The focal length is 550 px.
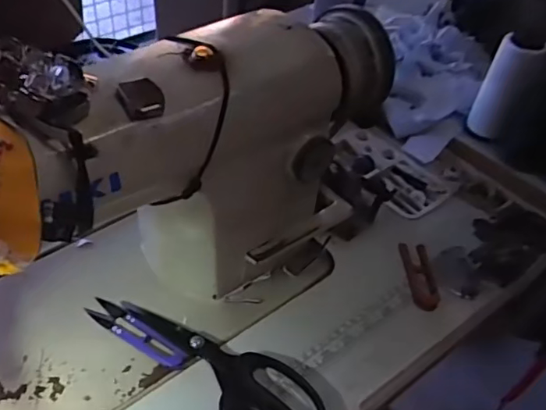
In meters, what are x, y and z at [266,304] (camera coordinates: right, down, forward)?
(-0.006, 0.090, 0.494)

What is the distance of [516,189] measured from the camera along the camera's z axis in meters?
0.607

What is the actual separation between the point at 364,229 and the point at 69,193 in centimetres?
33.2

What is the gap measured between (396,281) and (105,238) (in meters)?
0.286

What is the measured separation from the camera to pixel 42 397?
403 mm

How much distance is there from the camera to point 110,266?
50.1cm

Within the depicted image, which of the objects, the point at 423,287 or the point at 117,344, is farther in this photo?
the point at 423,287

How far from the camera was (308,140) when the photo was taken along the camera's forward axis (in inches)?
16.93

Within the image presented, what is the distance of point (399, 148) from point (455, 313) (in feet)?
0.774

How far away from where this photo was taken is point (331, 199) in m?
0.508

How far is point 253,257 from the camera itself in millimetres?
444

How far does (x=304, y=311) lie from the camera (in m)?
0.494

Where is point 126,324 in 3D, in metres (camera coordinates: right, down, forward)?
(-0.126, 0.103, 0.457)

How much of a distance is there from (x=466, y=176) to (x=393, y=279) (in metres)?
0.173

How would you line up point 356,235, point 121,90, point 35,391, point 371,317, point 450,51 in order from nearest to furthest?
1. point 121,90
2. point 35,391
3. point 371,317
4. point 356,235
5. point 450,51

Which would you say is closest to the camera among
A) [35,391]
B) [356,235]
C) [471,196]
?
[35,391]

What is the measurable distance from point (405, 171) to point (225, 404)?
35.4cm

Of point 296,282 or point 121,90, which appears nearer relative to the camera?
point 121,90

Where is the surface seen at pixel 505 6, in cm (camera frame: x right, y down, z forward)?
(29.6, -25.3, 76.3)

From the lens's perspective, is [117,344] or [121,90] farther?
[117,344]

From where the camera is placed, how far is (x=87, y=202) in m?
0.315

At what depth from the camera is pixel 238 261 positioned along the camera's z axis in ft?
1.573

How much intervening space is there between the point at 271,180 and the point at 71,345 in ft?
0.710
